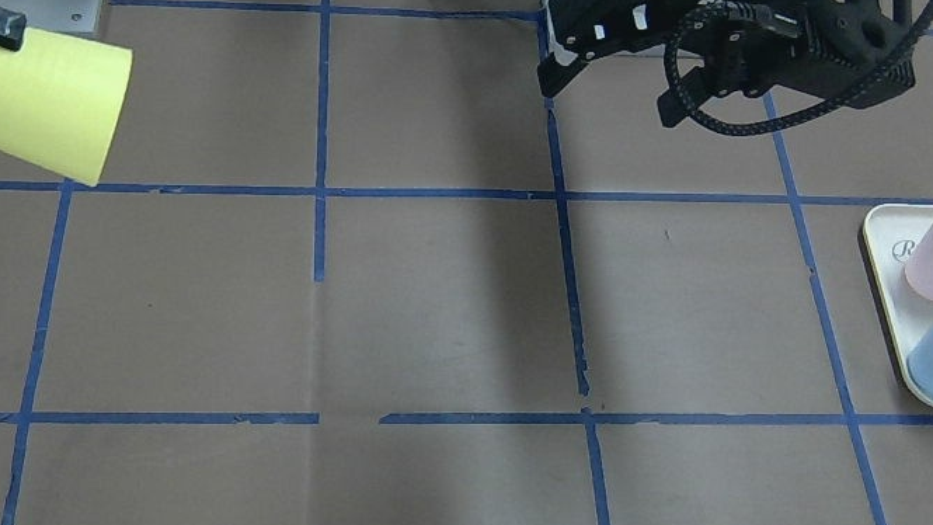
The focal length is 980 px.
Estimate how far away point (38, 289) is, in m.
0.90
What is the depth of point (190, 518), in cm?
80.2
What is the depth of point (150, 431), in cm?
83.8
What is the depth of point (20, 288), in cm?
90.3
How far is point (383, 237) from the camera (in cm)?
94.6
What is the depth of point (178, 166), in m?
0.98
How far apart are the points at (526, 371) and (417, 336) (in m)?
0.10
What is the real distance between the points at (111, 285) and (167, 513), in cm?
22.5
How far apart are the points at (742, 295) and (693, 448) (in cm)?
17.1
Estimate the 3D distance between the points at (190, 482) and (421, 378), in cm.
21.8
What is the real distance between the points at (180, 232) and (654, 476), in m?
0.49
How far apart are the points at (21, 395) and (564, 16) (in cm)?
58.6
